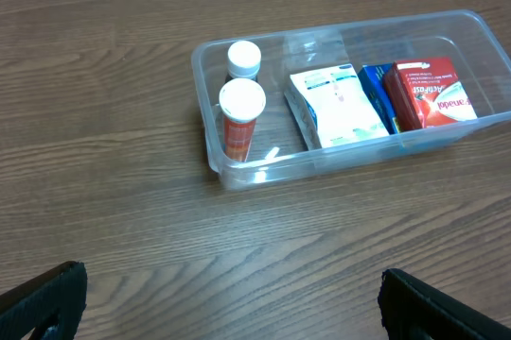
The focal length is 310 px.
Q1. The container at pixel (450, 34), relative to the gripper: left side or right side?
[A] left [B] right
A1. B

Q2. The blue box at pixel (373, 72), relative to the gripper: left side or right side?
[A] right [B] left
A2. A

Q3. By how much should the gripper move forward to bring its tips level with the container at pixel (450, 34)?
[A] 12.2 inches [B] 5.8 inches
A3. A

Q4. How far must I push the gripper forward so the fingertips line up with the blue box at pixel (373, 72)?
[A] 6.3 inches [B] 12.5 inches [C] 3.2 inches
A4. B

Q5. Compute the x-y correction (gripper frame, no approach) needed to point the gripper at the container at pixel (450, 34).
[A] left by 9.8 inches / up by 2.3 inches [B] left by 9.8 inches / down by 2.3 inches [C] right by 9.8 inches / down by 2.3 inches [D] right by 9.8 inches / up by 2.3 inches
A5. D

